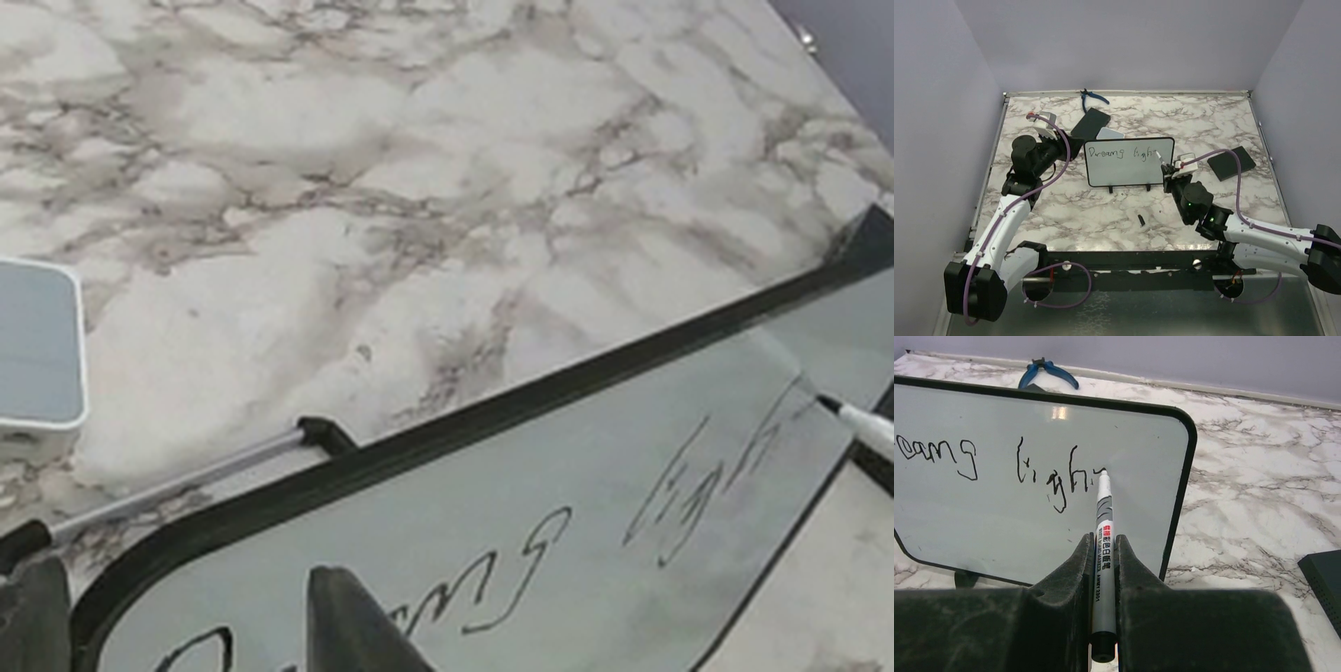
depth of the whiteboard @ (491, 647): 306 millimetres
pixel (531, 159) observed depth: 657 millimetres
larger camera distance pixel (156, 599) or pixel (330, 585): pixel (156, 599)
viewer distance to pixel (65, 269): 444 millimetres
farther target (pixel (237, 124), pixel (213, 460)): pixel (237, 124)
3D dist pixel (65, 269) to the whiteboard @ (491, 647): 225 millimetres
pixel (508, 296) depth: 590 millimetres
